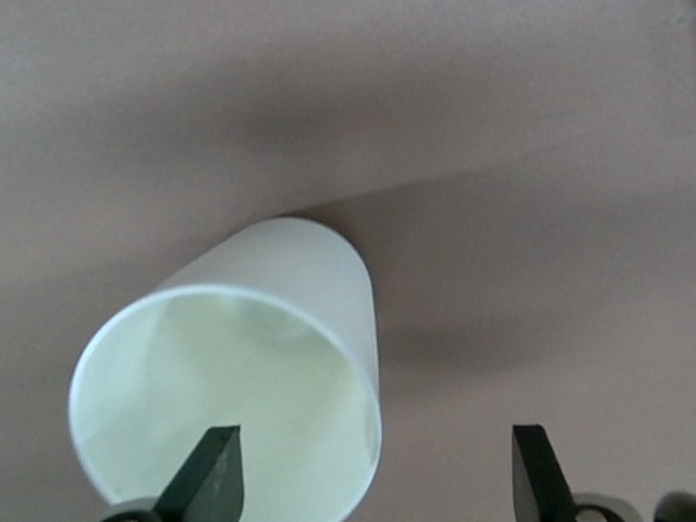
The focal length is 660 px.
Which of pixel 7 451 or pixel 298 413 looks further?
pixel 7 451

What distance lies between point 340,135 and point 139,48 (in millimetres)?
69

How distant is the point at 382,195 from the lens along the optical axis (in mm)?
217

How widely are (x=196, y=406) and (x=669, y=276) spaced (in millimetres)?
159

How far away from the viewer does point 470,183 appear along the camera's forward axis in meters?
0.212

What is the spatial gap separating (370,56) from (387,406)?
126 millimetres

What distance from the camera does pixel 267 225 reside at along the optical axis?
0.711 ft

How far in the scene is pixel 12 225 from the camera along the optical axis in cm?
23.6

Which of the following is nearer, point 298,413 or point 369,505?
point 298,413

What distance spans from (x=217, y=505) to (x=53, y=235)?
131 millimetres

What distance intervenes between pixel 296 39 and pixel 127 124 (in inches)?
2.47

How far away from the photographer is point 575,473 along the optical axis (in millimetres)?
248

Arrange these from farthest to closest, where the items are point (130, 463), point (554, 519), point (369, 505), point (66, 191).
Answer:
1. point (369, 505)
2. point (66, 191)
3. point (130, 463)
4. point (554, 519)

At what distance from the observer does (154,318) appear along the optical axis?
7.64 inches

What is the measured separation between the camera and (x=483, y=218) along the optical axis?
216mm

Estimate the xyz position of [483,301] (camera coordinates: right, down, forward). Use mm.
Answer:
(48, 14, 226)

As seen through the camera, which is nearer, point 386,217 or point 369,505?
point 386,217

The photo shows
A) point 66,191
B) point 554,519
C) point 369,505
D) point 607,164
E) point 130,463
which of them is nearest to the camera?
point 554,519

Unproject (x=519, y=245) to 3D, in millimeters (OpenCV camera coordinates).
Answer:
(58, -5, 218)

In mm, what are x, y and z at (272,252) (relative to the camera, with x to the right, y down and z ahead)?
(-20, -3, 182)

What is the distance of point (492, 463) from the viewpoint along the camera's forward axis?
250 mm

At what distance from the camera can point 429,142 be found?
0.683 ft

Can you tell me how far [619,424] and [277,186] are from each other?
152mm
